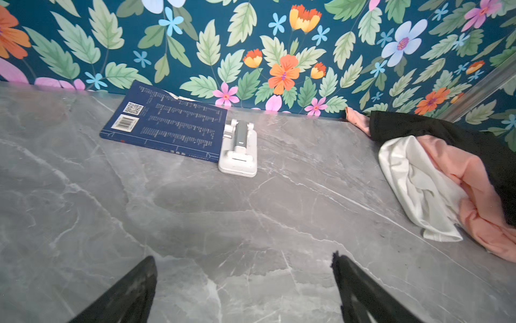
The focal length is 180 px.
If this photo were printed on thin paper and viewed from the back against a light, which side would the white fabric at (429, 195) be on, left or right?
Left
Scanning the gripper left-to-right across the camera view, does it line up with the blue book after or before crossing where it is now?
Before
